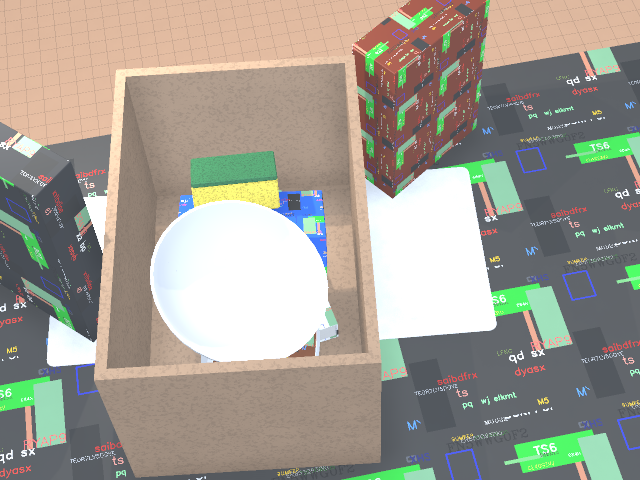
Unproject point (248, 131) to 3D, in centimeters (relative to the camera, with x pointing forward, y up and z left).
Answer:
(133.9, 12.6, 8.3)

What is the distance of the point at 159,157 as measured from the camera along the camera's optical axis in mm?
1370

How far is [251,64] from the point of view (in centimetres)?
125.7

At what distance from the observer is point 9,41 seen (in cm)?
275.9

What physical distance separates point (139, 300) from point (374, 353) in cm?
32.2

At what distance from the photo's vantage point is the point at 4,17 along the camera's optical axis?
2806 mm

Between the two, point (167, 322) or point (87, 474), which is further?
point (87, 474)

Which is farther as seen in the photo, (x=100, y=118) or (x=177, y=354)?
(x=100, y=118)

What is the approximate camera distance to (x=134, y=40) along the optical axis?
9.004 ft

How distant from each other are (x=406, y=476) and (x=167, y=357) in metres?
0.300

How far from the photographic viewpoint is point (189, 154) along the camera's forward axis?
1.369 m

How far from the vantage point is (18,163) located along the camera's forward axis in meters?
1.116

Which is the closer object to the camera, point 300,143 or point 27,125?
point 300,143

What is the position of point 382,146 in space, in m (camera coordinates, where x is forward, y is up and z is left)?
(1.355, 0.109, -0.073)

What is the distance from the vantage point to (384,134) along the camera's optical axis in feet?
4.376

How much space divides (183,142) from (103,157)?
17.2cm

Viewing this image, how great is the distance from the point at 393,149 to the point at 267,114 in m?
0.152
